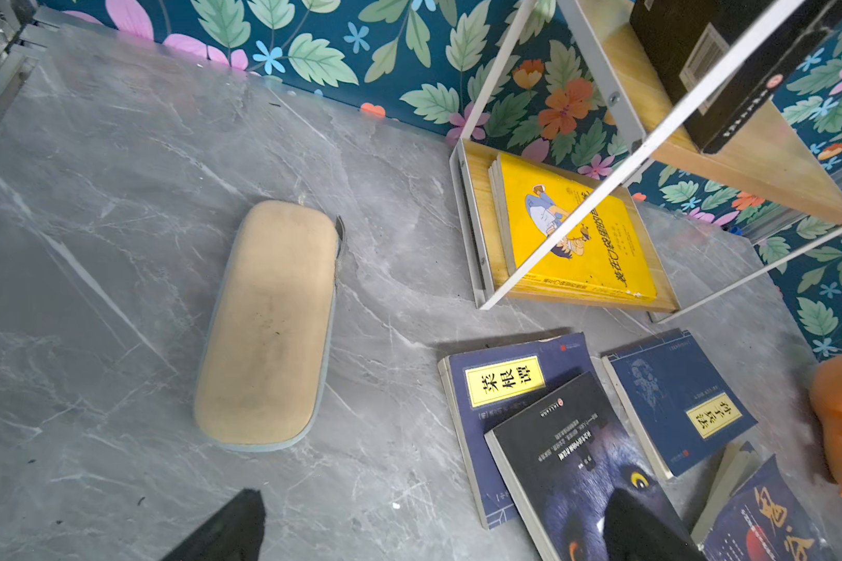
If the camera pans right, will the navy book @ (x=685, y=412) drift toward the middle of the frame?
Yes

Suppose another picture is butted against this photo's left edge. Is the navy book @ (x=685, y=412) nearer that shared border than the opposite edge?
No

